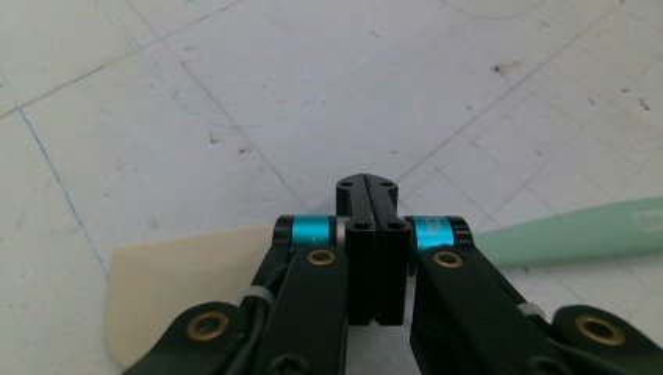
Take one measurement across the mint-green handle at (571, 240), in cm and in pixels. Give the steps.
Physical size ≈ 1.6 cm
Edge pixels: (568, 213), (574, 259)
Size in pixels = √((574 − 568)² + (259 − 213)²) = 46 px
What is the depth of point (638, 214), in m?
0.102
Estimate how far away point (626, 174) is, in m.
0.124
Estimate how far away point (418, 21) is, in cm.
16.5
